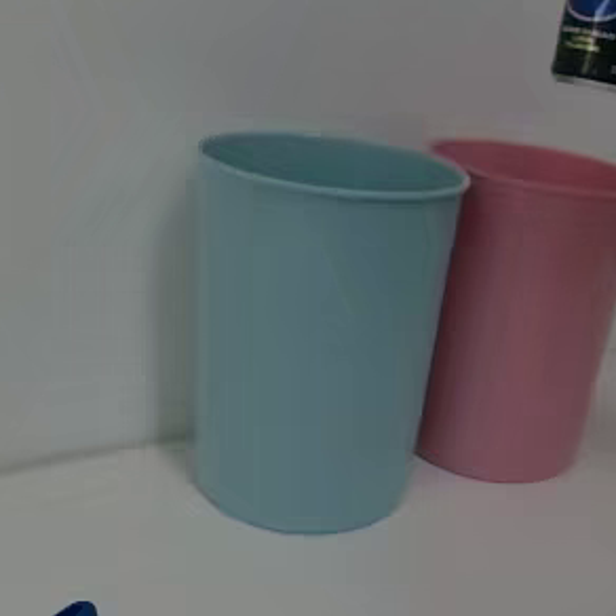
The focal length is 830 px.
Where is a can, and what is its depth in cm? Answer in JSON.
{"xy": [600, 36], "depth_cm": 38.4}
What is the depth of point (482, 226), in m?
0.521
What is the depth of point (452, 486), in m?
0.577
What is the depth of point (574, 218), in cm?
50.6
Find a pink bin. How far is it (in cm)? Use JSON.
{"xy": [539, 262], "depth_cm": 51.5}
